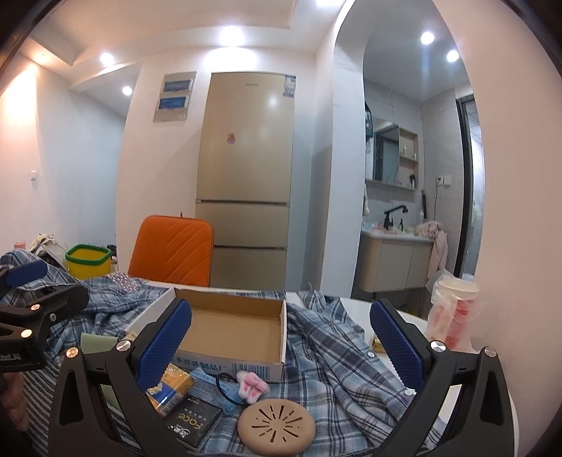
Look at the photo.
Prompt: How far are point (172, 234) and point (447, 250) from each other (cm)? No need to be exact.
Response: 186 centimetres

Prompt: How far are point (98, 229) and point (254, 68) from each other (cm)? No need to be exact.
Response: 298 centimetres

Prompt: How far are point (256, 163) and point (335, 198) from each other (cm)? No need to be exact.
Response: 52 centimetres

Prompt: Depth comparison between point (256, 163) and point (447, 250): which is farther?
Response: Farther: point (447, 250)

